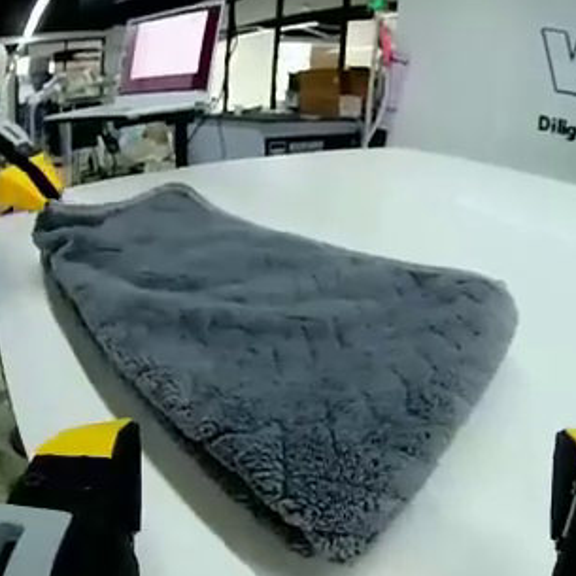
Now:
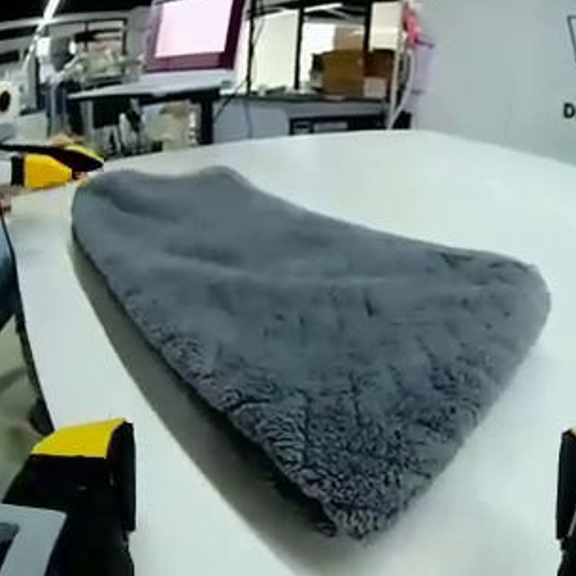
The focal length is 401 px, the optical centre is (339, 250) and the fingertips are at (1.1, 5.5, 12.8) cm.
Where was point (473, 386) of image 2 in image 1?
[447, 410]
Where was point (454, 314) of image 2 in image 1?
[424, 335]
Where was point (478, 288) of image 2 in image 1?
[447, 306]
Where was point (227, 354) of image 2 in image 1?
[202, 384]
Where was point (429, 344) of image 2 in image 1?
[401, 367]
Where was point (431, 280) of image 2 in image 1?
[400, 300]
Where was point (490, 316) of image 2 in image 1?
[459, 336]
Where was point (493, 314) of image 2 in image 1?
[463, 334]
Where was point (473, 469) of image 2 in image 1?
[448, 490]
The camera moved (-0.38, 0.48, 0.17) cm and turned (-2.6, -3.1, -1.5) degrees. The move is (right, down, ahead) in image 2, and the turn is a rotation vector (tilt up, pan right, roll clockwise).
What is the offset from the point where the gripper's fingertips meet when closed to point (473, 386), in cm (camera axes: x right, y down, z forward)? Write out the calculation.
Same point in image 1: (447, 410)
Lens distortion: too large to triangulate
Depth by eye ≈ 13.1 cm
Right of the camera ≈ 4.8 cm
Down from the camera ≈ 4.8 cm
From the fingertips = (right, down, depth) − fingertips = (4.8, 4.8, 13.1) − (1.1, 5.5, 12.8) = (3.7, -0.7, 0.3) cm
Would closing now pinch that exact spot? maybe
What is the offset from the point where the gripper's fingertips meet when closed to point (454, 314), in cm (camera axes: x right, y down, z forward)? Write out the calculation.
Same point in image 1: (424, 335)
Lens distortion: small
Without the rotation = (424, 335) rotated by (2.6, 3.1, 1.5) degrees = (444, 320)
Parallax in x = 444 − 454 = -10 px
Pixels from centre = 444 − 339 = 105 px
Depth = (focal length × move right − pixels from centre × move ahead) ÷ parallax = (401 × (-0.38) − 105 × 0.17) ÷ (-10) = (-152.38 − 17.85) ÷ (-10) = -170.23 ÷ (-10) = 17.0 cm
Right of the camera ≈ 5.1 cm
Down from the camera ≈ 2.8 cm
From the fingertips = (right, down, depth) − fingertips = (5.1, 2.8, 17.0) − (1.1, 5.5, 12.8) = (4.0, -2.7, 4.2) cm
Would closing now pinch that exact spot? no
